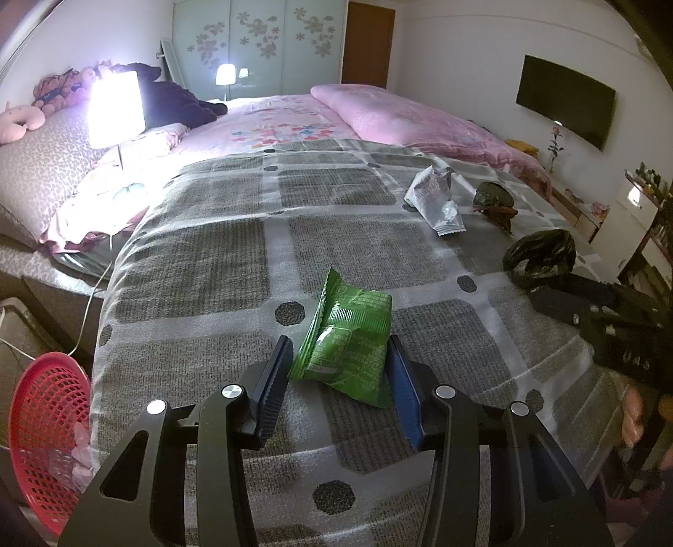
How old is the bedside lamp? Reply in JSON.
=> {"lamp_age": null, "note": "can't tell from the photo"}
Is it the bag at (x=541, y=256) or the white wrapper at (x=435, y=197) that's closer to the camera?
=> The bag
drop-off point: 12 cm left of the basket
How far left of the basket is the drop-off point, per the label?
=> The label puts the drop-off point 12 cm left of the basket.
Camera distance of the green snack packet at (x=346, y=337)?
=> Approx. 108 mm
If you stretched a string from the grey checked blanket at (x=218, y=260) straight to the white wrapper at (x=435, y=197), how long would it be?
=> Approx. 187 mm
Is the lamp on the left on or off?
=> Switched on
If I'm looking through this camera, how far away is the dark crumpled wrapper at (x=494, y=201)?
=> Approx. 224 mm
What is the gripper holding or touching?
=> A green packet is between the gripper's jaws, though it's not clear whether they are touching it.
